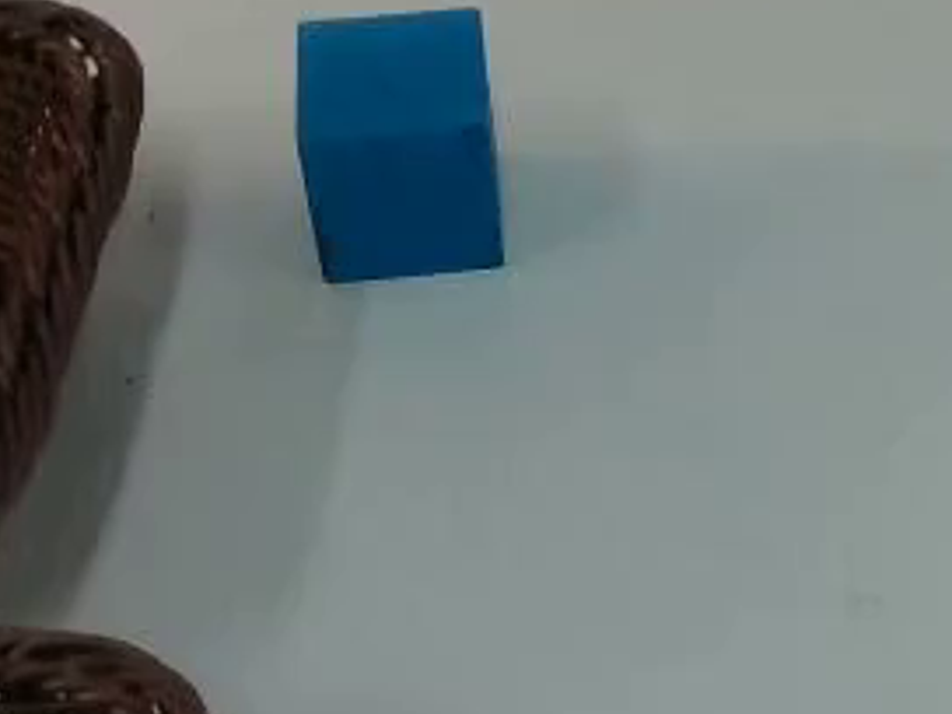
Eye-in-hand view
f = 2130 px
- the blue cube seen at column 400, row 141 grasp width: 5.0 cm
